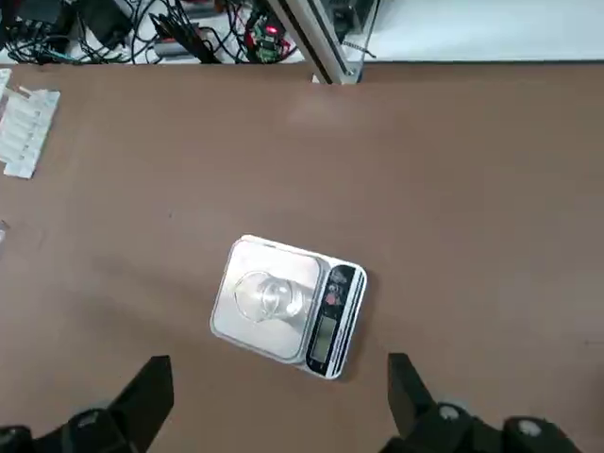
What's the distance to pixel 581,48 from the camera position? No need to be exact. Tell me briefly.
Roughly 0.44 m.
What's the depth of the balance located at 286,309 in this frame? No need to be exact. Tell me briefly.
Approximately 0.48 m.
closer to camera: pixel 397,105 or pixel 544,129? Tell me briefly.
Looks like pixel 544,129.
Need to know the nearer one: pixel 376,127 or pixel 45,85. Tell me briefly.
Pixel 376,127 is nearer.
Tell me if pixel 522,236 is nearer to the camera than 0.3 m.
Nope.
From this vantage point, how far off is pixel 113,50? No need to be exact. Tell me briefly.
It's roughly 0.83 m from the lens.
